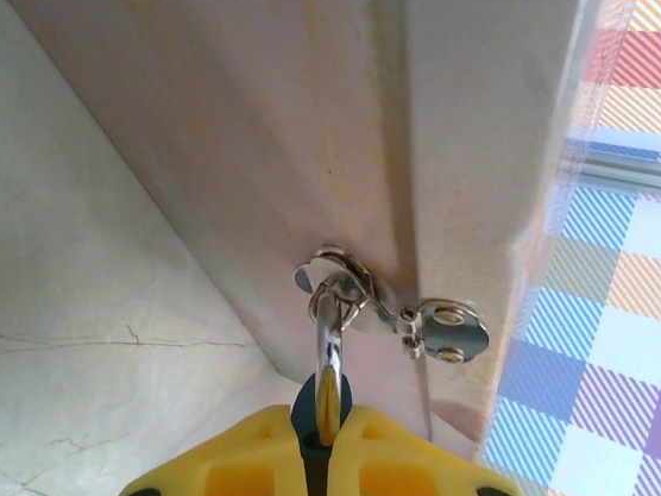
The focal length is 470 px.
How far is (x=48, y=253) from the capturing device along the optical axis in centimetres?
9.2

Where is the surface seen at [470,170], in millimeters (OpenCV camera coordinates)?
(17, -10, 59)

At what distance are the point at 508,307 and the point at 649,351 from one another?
27.63 inches

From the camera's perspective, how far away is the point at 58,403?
104 mm

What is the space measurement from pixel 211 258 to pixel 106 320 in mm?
31

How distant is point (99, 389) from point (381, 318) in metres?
0.073

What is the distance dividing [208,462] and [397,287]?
0.044m

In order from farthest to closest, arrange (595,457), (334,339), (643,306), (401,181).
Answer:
1. (643,306)
2. (595,457)
3. (334,339)
4. (401,181)

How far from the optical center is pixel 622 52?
0.550 metres

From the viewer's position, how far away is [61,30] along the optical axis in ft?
0.247

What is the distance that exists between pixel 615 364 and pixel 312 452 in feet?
2.312

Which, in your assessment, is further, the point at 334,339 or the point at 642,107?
the point at 642,107

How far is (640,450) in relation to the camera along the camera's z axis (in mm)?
600

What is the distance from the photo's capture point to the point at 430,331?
9.1 cm

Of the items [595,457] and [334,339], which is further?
[595,457]

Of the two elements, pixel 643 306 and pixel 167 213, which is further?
pixel 643 306

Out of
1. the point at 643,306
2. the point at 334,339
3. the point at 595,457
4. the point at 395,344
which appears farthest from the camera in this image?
the point at 643,306

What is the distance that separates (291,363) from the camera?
17.7 centimetres

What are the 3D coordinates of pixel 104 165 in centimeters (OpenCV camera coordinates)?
(-4.9, -1.8, 9.9)

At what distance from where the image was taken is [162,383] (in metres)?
0.134

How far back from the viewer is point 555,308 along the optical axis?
2.283 feet

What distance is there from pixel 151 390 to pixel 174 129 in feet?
0.267

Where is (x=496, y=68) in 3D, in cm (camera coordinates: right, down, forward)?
(1.6, -1.8, 4.7)
